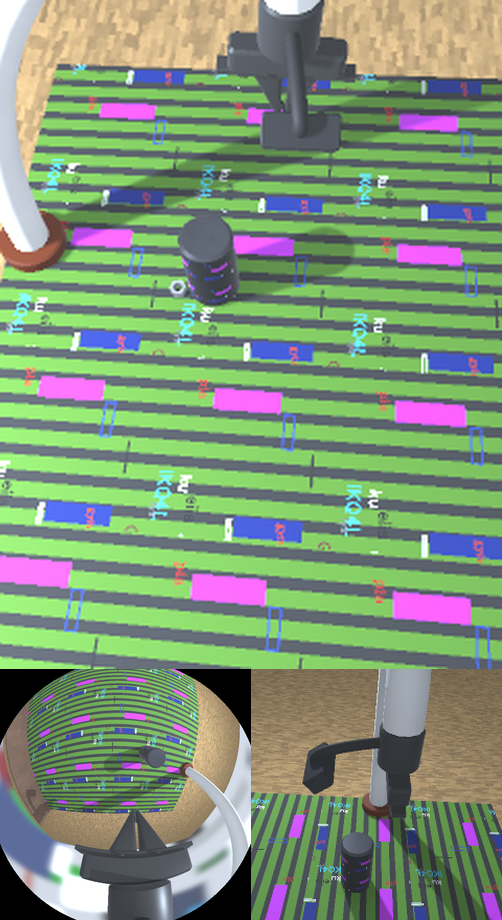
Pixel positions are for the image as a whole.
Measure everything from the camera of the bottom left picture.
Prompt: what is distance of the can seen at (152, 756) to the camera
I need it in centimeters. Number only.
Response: 22.1

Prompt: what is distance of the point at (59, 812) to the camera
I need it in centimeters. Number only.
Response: 182.0

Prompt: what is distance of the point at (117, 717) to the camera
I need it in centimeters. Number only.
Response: 22.8

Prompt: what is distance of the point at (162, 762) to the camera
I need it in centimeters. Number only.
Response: 23.2

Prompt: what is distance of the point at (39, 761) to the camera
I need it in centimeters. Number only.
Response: 27.1

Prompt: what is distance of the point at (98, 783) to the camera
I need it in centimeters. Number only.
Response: 39.7

